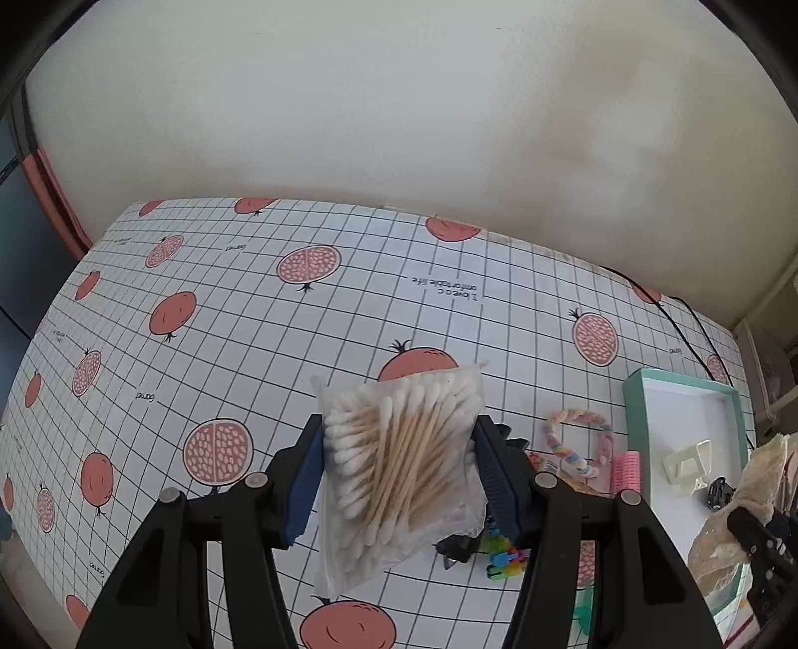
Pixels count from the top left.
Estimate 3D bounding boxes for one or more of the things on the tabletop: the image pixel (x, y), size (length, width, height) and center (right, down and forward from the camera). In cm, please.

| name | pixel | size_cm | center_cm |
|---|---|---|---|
| pastel braided hair tie | [573, 415] | [6.4, 6.0, 2.2] | [15.0, 9.3, 21.2] |

